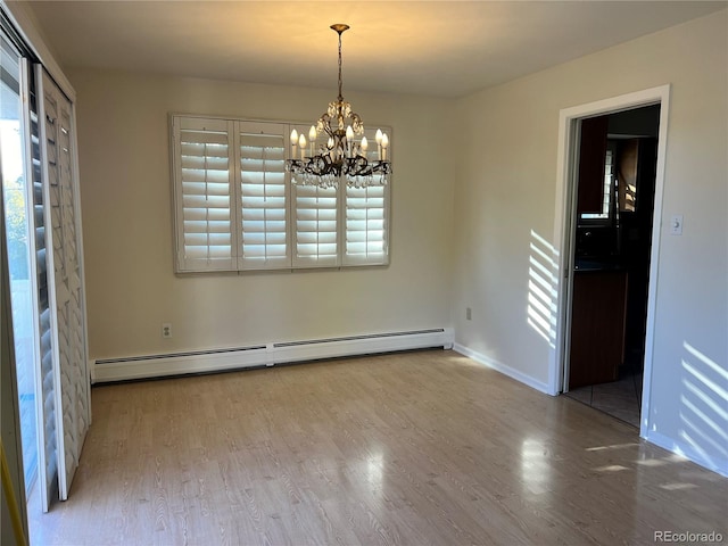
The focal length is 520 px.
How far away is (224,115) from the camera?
4.35m

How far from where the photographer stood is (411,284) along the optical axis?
17.0ft

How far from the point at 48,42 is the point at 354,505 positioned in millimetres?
3304

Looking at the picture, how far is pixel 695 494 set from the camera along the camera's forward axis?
264 centimetres

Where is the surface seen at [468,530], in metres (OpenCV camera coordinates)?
(0.47, 1.16, 2.34)

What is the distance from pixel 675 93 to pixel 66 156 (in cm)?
350

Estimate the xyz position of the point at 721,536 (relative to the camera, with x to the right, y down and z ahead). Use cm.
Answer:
(158, 117, 230)

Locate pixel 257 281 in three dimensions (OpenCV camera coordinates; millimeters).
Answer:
(-940, 75, 4602)

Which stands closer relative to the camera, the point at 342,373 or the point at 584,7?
the point at 584,7

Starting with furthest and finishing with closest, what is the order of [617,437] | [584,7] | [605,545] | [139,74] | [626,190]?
[626,190] → [139,74] → [617,437] → [584,7] → [605,545]

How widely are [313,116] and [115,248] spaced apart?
78.8 inches

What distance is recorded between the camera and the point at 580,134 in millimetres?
3844

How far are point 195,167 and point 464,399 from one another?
2841mm

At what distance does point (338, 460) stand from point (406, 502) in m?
0.56

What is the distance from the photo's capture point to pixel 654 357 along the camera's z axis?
3.18 meters

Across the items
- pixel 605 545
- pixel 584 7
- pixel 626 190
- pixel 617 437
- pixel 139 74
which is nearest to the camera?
pixel 605 545

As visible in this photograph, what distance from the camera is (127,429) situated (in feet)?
11.1

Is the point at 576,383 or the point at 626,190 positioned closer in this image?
the point at 576,383

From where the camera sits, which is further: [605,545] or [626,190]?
[626,190]

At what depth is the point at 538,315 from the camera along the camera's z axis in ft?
13.6

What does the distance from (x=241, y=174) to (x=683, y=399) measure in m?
3.57

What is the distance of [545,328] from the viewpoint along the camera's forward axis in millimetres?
4086

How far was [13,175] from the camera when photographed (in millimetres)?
2232
